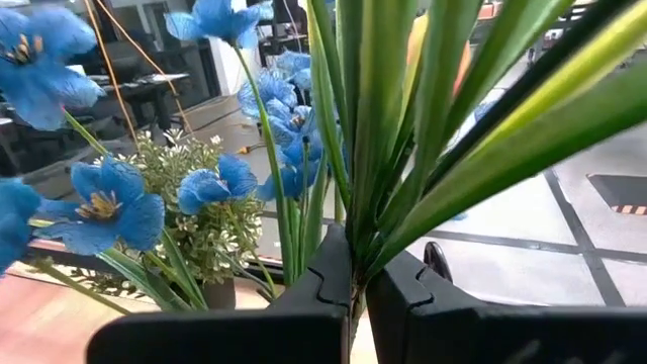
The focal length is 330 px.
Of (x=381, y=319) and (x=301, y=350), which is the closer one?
(x=301, y=350)

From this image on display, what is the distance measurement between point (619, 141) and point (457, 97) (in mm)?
3695

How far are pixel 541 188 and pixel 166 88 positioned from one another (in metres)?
3.019

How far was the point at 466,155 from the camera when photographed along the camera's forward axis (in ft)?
0.238

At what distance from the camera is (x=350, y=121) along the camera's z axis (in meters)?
0.083

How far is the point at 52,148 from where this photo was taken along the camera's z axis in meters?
3.250

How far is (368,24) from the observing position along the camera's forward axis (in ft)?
0.236

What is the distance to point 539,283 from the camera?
4.906 feet

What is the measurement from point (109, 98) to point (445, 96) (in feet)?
9.368

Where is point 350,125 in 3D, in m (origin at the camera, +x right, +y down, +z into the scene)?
(0.005, -0.014, 0.083)

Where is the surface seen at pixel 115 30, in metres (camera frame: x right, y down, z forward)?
(-2.263, -1.596, 3.419)

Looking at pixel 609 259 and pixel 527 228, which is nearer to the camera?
pixel 609 259

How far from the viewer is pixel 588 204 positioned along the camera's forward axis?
6.629 feet

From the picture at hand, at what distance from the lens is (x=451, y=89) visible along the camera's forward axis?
70mm

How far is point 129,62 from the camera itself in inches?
107.97

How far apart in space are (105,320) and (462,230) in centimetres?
193.6

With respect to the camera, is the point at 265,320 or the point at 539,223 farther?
the point at 539,223
